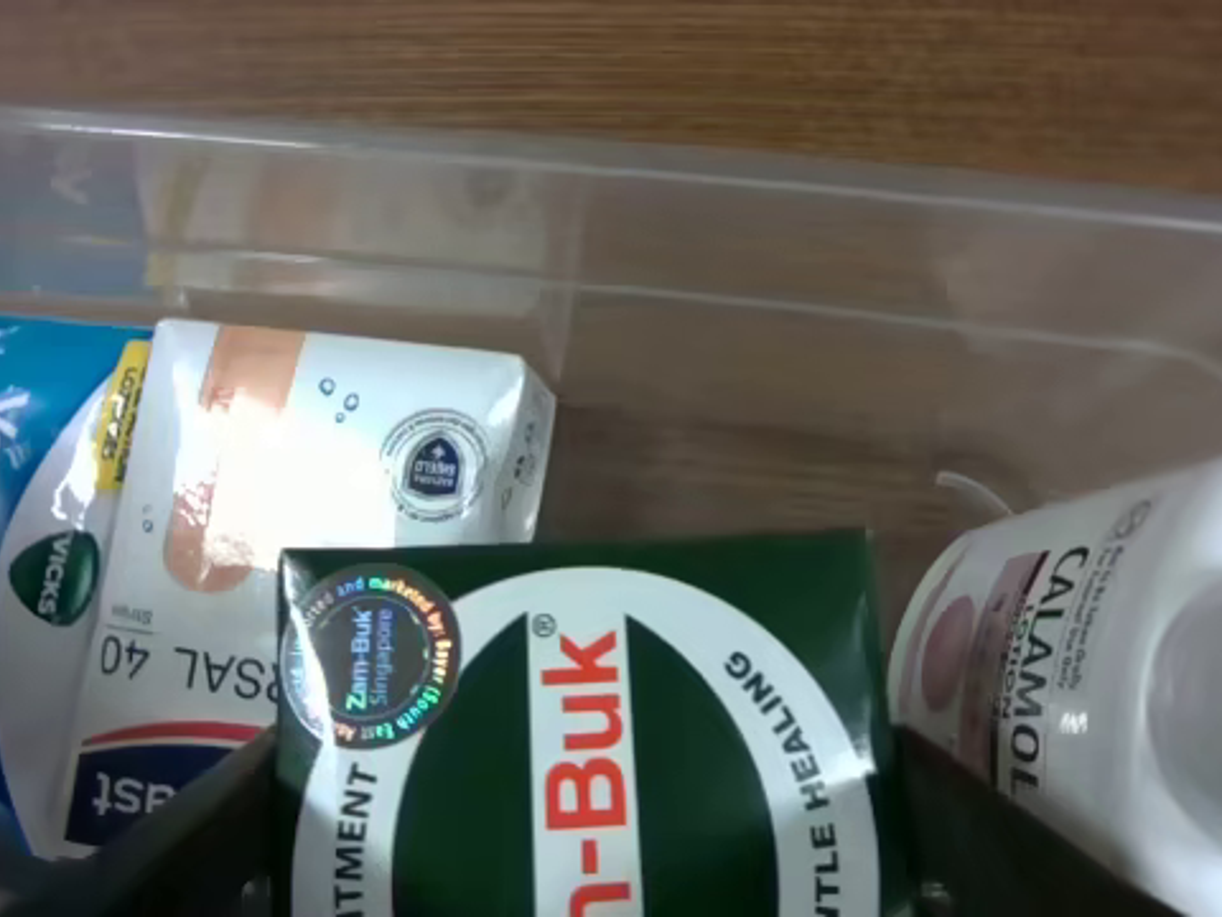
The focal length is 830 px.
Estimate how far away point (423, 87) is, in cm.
23.2
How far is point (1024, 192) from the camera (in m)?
0.21
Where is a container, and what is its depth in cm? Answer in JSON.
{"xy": [884, 347], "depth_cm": 20.5}
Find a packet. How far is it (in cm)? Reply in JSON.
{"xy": [584, 727], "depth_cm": 8.1}
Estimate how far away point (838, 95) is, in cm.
22.1
